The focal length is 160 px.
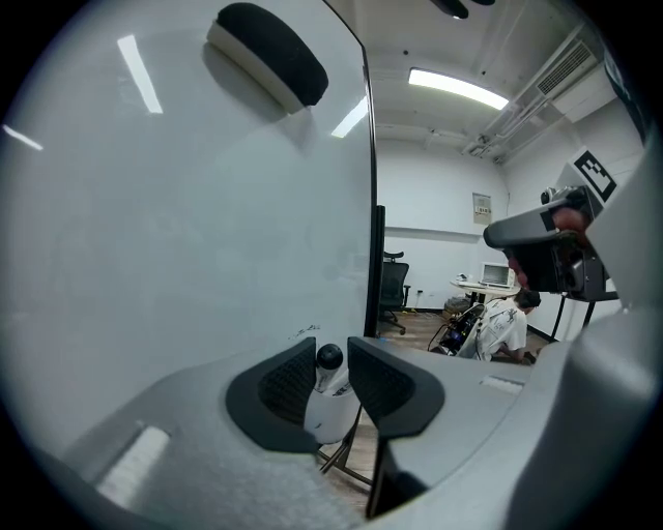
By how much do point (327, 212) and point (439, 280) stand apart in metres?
3.046

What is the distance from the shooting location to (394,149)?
7.844 feet

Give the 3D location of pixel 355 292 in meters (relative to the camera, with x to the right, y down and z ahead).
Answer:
(0.042, 0.049, 0.258)

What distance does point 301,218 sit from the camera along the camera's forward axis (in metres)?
0.146

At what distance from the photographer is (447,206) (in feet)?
7.625

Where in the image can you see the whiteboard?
[154, 258]

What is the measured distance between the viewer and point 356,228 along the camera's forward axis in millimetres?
241

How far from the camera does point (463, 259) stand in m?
2.354

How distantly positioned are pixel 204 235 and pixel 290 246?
71mm

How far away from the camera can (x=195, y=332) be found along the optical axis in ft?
0.249

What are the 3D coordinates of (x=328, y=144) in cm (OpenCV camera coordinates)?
(-0.2, -14.8, 16.6)

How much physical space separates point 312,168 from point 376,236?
7.48 inches

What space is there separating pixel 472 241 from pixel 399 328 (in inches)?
84.23

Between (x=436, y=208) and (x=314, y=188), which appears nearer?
(x=314, y=188)

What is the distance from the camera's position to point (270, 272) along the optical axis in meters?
0.123

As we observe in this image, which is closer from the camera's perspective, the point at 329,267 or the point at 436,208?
the point at 329,267

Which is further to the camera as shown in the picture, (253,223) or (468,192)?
(468,192)

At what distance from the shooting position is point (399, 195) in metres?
2.471

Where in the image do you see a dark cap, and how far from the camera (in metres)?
(329, 356), 0.095 metres
